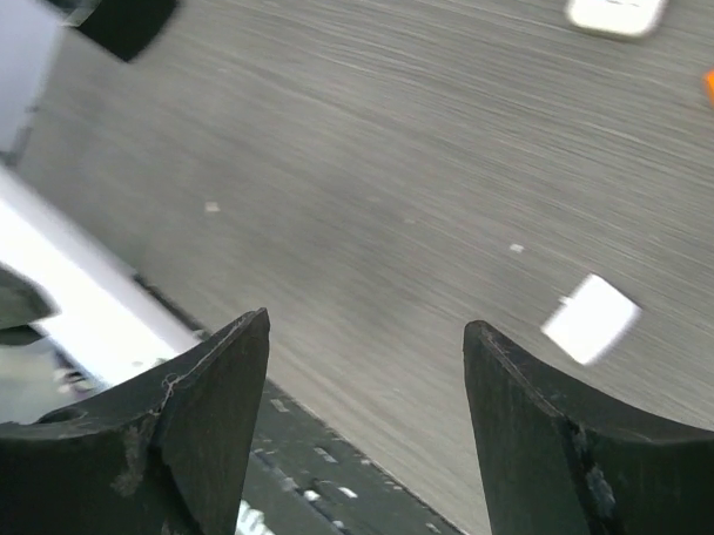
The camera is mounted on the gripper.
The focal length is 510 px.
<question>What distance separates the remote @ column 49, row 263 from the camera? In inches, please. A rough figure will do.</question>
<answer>8 in.</answer>
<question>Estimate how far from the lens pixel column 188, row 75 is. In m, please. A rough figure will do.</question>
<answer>0.49 m.</answer>
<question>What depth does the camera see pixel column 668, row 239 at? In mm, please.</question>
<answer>295 mm.</answer>
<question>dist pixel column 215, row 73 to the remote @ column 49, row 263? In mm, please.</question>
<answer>338 mm.</answer>
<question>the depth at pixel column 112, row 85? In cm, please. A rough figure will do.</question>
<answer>55 cm.</answer>
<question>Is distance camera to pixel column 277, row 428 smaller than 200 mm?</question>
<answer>No.</answer>
